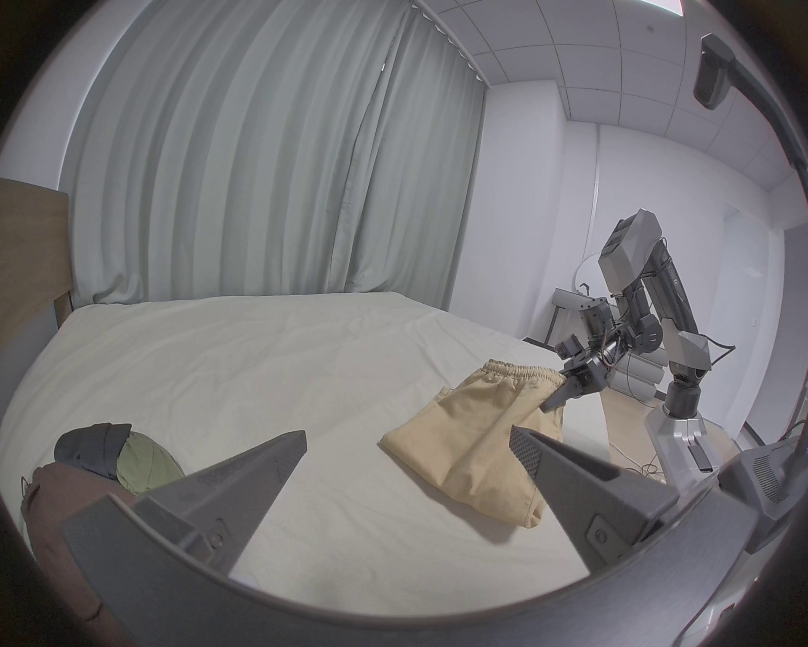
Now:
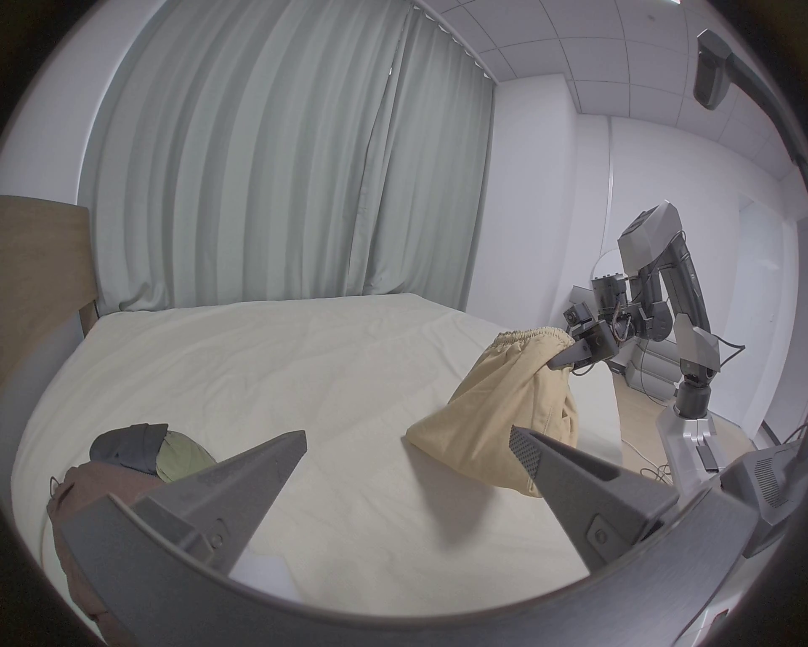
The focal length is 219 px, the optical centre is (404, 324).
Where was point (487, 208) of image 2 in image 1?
[473, 209]
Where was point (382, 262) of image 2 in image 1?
[365, 259]
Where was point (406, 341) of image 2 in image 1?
[388, 339]
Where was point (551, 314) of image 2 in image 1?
[533, 315]
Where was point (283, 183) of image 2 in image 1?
[265, 174]
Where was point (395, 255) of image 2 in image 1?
[379, 252]
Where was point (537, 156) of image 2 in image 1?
[524, 159]
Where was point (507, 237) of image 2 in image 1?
[492, 238]
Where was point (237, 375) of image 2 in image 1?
[207, 372]
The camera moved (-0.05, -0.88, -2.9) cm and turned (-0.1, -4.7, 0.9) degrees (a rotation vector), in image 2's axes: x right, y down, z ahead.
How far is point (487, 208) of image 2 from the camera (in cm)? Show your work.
Same point in image 1: (473, 209)
Lens distortion: too large to triangulate
Depth by eye ≈ 196.3 cm
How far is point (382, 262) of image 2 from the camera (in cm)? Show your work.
Same point in image 1: (365, 259)
Lens distortion: small
Without the rotation = (365, 259) rotated by (0.1, 4.7, -0.9) degrees = (382, 260)
Disparity in y = 260 - 262 = -2 px, too small to triangulate
Depth by eye ≈ 148.2 cm
